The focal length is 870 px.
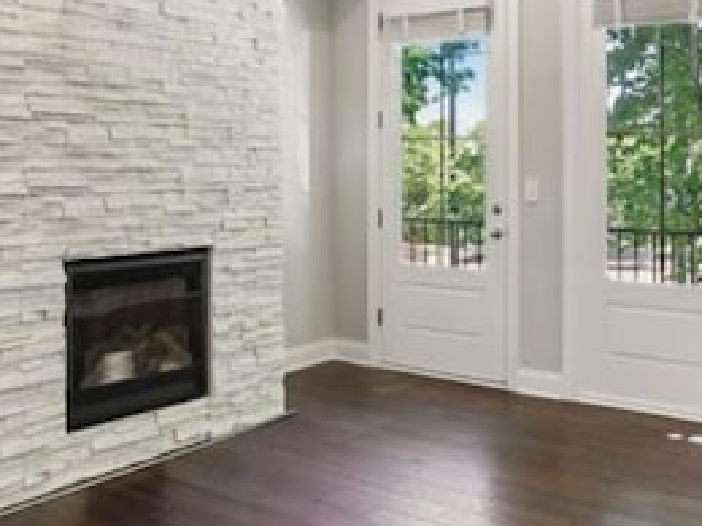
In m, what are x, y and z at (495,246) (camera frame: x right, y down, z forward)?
(0.83, -0.11, 5.00)

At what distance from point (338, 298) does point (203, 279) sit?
5.69 ft

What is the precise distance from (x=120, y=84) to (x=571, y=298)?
8.59 feet

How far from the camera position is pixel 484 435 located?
420 centimetres

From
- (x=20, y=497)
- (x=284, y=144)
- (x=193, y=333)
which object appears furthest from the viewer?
(x=284, y=144)

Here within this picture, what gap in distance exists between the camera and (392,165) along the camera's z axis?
537 centimetres

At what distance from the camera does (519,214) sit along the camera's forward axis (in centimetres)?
488

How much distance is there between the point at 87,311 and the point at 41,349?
272mm

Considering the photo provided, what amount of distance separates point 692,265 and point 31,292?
122 inches

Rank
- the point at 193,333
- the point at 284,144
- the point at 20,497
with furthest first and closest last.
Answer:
1. the point at 284,144
2. the point at 193,333
3. the point at 20,497

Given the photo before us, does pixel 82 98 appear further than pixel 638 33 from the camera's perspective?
No

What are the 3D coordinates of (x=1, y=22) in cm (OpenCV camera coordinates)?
(-130, -90, 314)

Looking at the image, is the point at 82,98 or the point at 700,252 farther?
the point at 700,252

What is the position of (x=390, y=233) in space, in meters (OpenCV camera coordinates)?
(0.24, -0.20, 5.43)

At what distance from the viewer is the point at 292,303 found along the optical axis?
546 centimetres

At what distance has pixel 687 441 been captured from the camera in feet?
13.5

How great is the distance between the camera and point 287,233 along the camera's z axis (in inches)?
209

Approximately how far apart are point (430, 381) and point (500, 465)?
143cm

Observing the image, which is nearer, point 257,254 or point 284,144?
point 257,254

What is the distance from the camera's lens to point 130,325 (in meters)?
3.84

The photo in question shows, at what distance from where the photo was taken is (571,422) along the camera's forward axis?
441 centimetres

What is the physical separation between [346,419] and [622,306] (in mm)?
1547

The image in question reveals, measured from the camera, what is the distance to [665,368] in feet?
14.8
